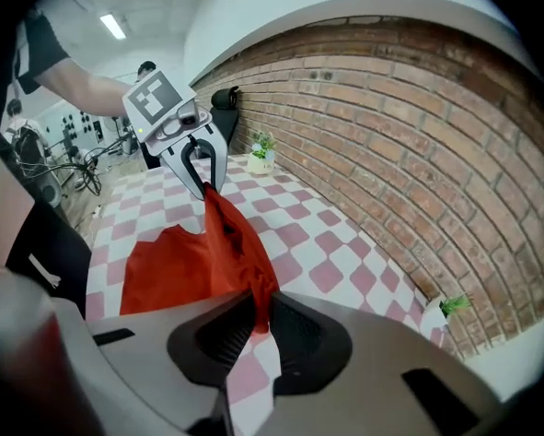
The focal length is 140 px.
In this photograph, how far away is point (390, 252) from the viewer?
0.378m

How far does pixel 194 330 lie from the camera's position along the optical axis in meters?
0.044

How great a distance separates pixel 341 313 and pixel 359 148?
0.492 m

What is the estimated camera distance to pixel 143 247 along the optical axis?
24.1 centimetres

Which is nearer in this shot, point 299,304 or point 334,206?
point 299,304

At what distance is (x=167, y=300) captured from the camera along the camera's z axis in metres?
0.189

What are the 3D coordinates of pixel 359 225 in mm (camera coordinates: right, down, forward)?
(317, 25, 460)

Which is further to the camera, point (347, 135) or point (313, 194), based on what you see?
point (313, 194)

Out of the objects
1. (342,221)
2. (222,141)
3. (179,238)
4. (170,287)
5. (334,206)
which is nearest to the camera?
(222,141)

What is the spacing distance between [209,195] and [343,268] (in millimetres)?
346

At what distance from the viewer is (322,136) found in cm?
47.9

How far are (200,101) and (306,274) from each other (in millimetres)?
2815

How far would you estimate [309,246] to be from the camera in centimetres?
35.8

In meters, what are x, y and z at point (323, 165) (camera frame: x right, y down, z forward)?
(0.204, -0.208, 0.519)

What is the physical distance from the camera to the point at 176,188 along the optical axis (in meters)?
0.444

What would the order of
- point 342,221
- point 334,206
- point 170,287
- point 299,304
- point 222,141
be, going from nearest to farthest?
point 299,304
point 222,141
point 170,287
point 342,221
point 334,206

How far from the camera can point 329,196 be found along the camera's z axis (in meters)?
0.539

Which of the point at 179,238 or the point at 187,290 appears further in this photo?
the point at 179,238

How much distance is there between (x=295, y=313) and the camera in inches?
2.78

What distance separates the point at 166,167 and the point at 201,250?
552 mm

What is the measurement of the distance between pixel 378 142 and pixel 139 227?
28.69 inches

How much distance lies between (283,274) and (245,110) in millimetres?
1059

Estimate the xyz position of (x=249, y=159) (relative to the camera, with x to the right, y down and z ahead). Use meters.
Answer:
(-0.097, -0.259, 0.590)
